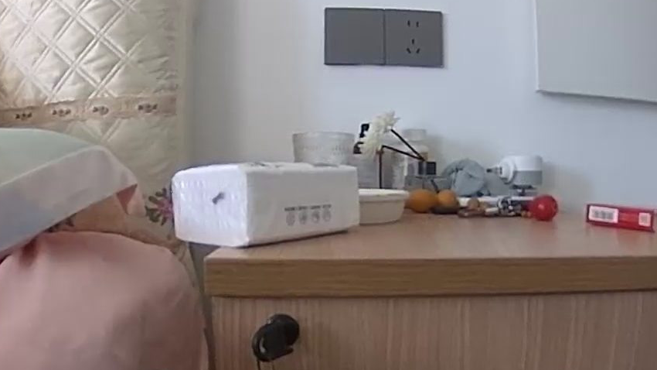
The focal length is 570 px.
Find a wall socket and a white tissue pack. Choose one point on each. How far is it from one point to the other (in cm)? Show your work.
Wall socket: pixel (385, 36), depth ≈ 78.5 cm
White tissue pack: pixel (265, 203), depth ≈ 40.6 cm
Gap in the image plane ≈ 28.5 cm
Depth gap = 78.5 − 40.6 = 37.9 cm
Total distance = √(gap in the image plane² + depth gap²) = √(28.5² + 37.9²) = 47.4 cm
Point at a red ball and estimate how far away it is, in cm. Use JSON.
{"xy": [545, 208], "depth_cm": 60.6}
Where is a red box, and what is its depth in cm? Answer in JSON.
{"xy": [628, 216], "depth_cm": 52.9}
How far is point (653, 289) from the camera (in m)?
0.385
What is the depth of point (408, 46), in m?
0.791
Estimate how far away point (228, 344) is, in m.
0.374
